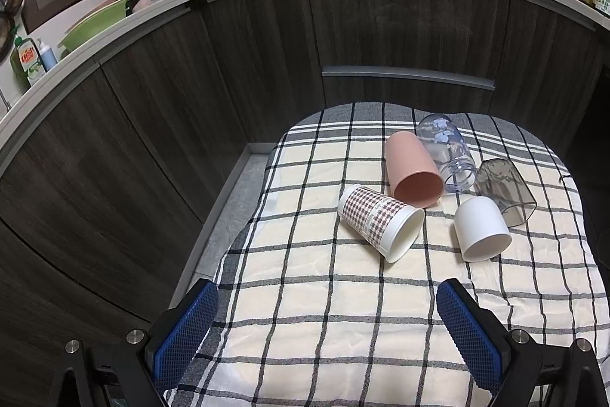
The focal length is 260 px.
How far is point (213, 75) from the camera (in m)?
0.82
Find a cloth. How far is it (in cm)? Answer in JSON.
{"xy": [326, 363], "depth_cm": 25.6}
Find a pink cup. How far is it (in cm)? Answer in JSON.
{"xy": [422, 171], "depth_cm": 31.7}
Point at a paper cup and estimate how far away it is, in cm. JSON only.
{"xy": [391, 225], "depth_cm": 28.5}
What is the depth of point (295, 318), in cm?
29.3
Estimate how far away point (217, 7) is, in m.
0.64
